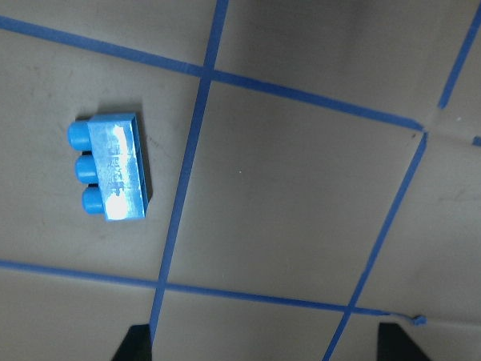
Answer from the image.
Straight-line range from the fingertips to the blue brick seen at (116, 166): 222 mm.
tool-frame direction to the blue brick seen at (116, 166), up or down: Up.
